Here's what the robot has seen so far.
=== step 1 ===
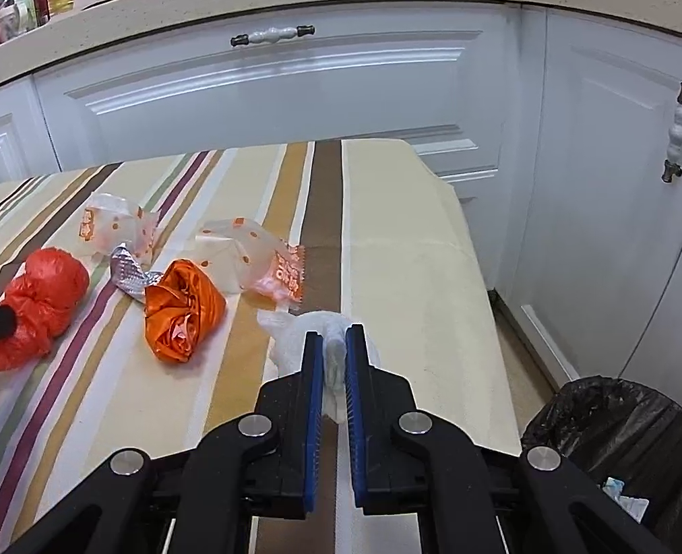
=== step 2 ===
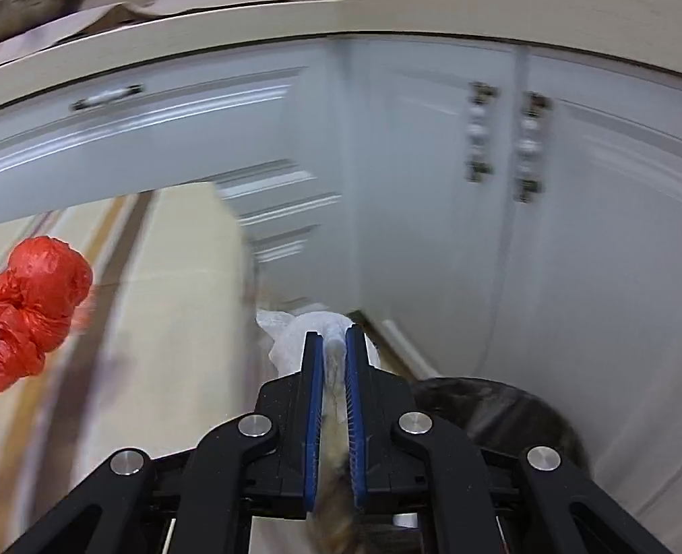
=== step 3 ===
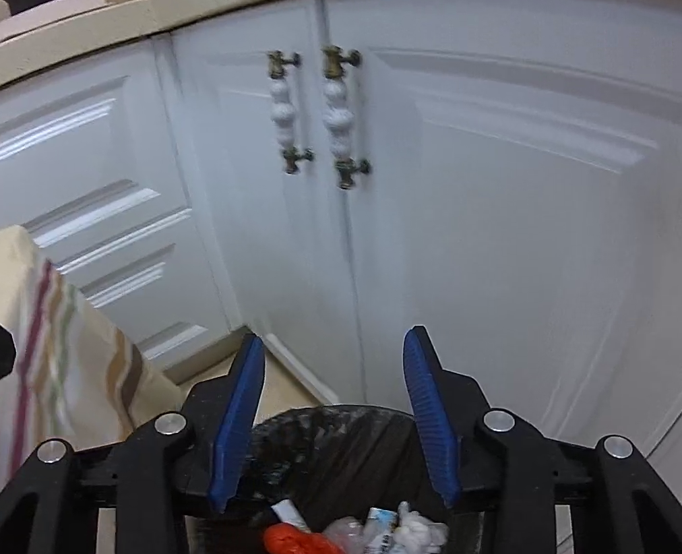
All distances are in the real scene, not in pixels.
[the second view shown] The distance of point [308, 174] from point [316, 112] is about 12.1 cm.
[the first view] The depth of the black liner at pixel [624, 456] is 38.7 cm.
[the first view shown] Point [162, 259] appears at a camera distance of 28.7 cm.
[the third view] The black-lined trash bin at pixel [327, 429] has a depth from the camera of 41.3 cm.
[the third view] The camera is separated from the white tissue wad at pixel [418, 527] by 36.3 cm.
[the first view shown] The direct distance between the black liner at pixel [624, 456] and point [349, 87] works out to 64.7 cm.
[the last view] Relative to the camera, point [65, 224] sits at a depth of 57.0 cm.
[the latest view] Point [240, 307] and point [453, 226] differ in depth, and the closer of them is point [453, 226].
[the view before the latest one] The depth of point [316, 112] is 70.9 cm.
